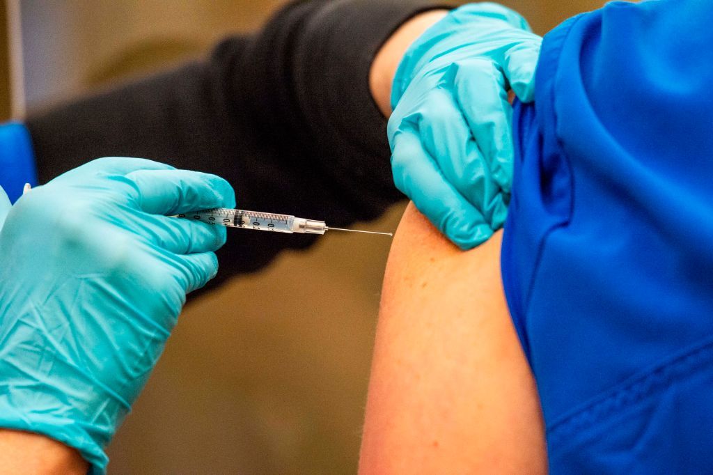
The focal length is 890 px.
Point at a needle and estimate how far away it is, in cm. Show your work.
Pixel: (360, 231)
Edges: (325, 228), (393, 235)
Span in the image = √((393 - 325)² + (235 - 228)²) = 68 px
Actual span ≈ 2.5 cm
Distance = focal length × actual span / span in the image = 890 × 2.5 / 68 = 32.7 cm
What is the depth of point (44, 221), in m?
0.283
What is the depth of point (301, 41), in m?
0.416
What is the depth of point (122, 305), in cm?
28.4
